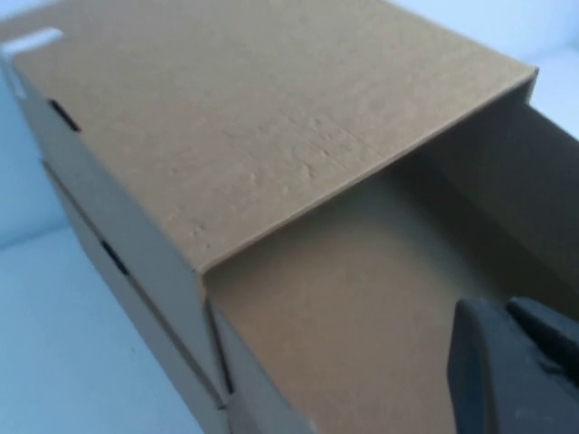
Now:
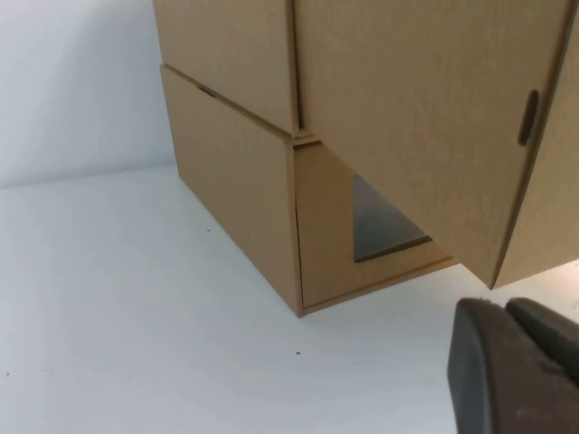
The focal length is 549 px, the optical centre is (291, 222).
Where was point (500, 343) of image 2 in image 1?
on the gripper
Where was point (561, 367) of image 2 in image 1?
on the gripper
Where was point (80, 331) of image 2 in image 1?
out of view
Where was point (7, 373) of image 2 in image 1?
out of view
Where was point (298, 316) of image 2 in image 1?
out of view
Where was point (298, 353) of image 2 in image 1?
out of view
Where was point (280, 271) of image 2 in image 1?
out of view
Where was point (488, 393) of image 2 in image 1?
on the gripper
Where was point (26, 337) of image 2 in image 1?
out of view
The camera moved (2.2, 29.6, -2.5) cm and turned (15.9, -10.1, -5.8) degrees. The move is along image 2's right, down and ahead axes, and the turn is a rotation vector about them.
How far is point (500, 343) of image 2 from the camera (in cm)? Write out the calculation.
In image 1: it moves with the camera, so can't triangulate
Depth ≈ 9.6 cm
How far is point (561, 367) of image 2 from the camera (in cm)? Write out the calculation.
In image 1: it moves with the camera, so can't triangulate
Depth ≈ 9.0 cm
